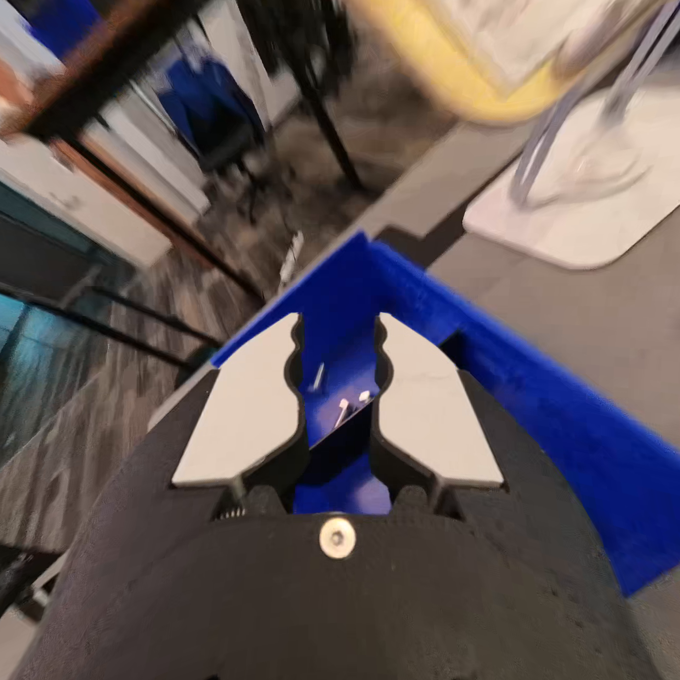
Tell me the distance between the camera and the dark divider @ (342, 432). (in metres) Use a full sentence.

As far as I can tell, the dark divider @ (342, 432) is 0.229 meters from the camera.

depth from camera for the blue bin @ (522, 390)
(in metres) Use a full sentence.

In this image, the depth of the blue bin @ (522, 390) is roughly 0.191 meters.

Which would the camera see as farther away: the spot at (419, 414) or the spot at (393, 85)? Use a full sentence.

Checking the spot at (419, 414) against the spot at (393, 85), the farther from the camera turns out to be the spot at (393, 85).

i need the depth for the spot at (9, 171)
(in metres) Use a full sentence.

The range from the camera to the spot at (9, 171) is 2.530 meters.

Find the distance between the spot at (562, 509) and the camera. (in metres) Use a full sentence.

The range from the camera to the spot at (562, 509) is 0.057 meters.

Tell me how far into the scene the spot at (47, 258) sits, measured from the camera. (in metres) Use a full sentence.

The depth of the spot at (47, 258) is 0.729 meters.

